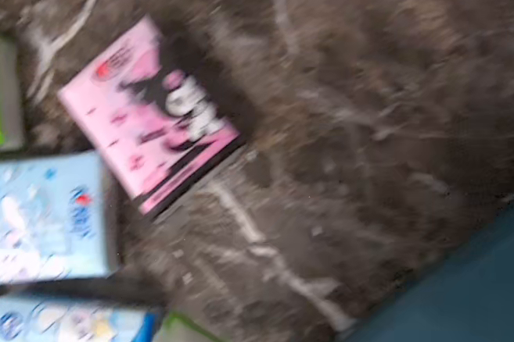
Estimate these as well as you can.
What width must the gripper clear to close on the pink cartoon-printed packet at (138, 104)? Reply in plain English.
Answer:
The breadth of the pink cartoon-printed packet at (138, 104) is about 0.070 metres.
